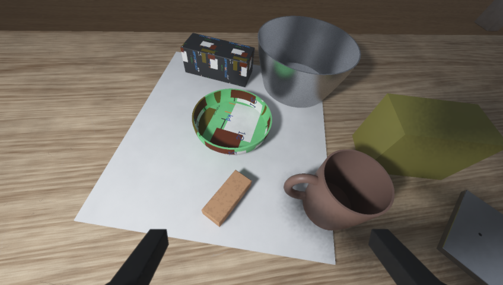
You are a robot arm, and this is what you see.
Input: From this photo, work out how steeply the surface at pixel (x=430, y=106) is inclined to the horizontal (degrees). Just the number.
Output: 0
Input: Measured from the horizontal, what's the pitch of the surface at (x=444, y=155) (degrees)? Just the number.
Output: 90
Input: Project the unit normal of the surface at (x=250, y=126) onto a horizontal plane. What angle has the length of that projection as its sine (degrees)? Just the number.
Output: 0
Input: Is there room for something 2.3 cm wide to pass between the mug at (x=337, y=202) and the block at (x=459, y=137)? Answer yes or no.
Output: yes
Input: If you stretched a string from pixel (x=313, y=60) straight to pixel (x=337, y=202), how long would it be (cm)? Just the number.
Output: 31.5
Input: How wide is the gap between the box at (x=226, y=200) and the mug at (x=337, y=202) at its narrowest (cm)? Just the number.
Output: 4.1
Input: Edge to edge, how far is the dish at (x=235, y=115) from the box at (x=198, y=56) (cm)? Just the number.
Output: 3.9
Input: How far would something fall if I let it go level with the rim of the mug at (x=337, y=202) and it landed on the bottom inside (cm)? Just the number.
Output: 7.3
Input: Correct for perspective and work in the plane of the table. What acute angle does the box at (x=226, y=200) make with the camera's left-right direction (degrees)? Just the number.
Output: 55
